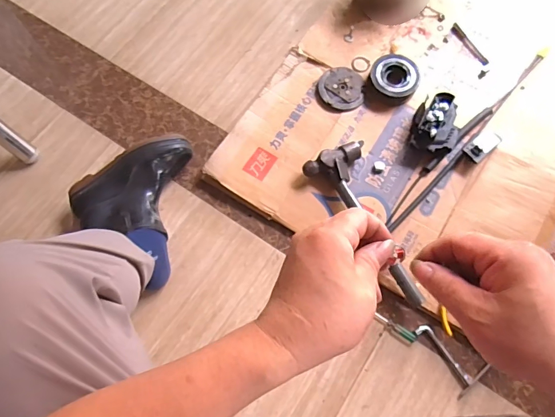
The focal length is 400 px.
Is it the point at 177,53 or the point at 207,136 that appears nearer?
the point at 207,136

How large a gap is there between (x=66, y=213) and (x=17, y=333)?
60.6cm

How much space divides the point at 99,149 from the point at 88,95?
0.15 m

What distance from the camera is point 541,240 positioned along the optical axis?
0.75m

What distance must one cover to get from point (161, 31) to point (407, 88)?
0.61 m

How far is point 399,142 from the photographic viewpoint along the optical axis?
2.743 feet

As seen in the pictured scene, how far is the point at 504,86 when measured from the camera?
87.2cm

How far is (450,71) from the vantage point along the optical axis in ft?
2.94

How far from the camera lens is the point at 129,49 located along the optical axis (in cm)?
97.8

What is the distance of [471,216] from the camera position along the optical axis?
2.516ft

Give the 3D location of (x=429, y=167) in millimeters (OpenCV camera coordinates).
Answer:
(306, -82, 802)

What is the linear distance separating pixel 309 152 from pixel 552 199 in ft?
1.55

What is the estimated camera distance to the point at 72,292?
329 mm

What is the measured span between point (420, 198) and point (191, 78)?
0.57 metres

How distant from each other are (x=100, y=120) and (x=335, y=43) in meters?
0.56

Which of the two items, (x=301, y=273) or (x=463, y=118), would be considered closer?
(x=301, y=273)

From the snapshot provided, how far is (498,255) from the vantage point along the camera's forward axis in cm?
25.1

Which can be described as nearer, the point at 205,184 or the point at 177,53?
the point at 205,184

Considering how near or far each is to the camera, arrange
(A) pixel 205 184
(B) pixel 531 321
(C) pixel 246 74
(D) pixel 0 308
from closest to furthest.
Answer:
(B) pixel 531 321 → (D) pixel 0 308 → (A) pixel 205 184 → (C) pixel 246 74

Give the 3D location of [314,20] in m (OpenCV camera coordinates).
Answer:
(0.088, -0.446, 0.950)

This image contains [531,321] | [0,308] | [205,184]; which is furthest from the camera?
[205,184]

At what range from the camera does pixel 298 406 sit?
0.68 m

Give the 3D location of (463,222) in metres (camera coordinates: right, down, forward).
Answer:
(0.353, 0.027, 0.762)
